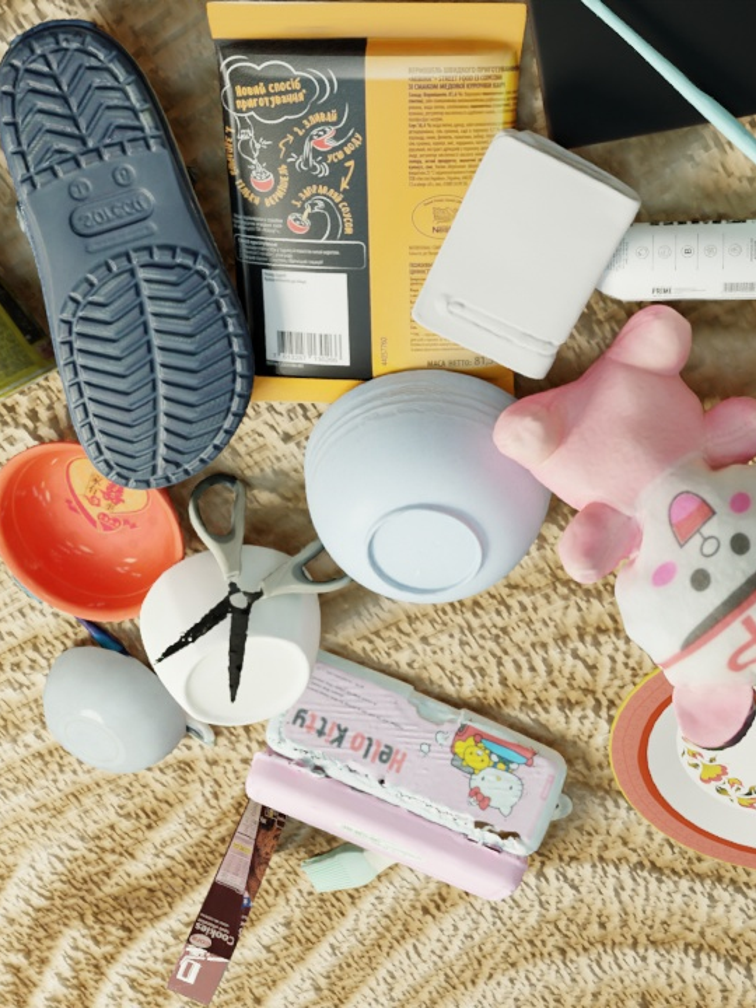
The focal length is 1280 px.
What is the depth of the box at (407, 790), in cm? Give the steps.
Edge pixels: (272, 718), (545, 835)
Actual span across the view ≈ 20.4 cm
Span in the image = √((545 - 272)² + (835 - 718)²) = 297 px
Depth = focal length × actual span / span in the image = 1280 × 20.4 / 297 = 87.9 cm
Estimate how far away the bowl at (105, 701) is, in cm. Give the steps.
Edge pixels: (43, 715), (185, 715)
Actual span across the view ≈ 9.9 cm
Span in the image = 185 - 43 = 142 px
Depth = focal length × actual span / span in the image = 1280 × 9.9 / 142 = 89.2 cm
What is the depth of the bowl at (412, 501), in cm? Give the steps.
Edge pixels: (305, 489), (548, 490)
Actual span across the view ≈ 14.0 cm
Span in the image = √((548 - 305)² + (490 - 489)²) = 243 px
Depth = focal length × actual span / span in the image = 1280 × 14.0 / 243 = 73.7 cm
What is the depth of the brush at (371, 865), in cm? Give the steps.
Edge pixels: (306, 877), (574, 809)
Actual span across the view ≈ 20.1 cm
Span in the image = √((574 - 306)² + (877 - 809)²) = 276 px
Depth = focal length × actual span / span in the image = 1280 × 20.1 / 276 = 93.2 cm
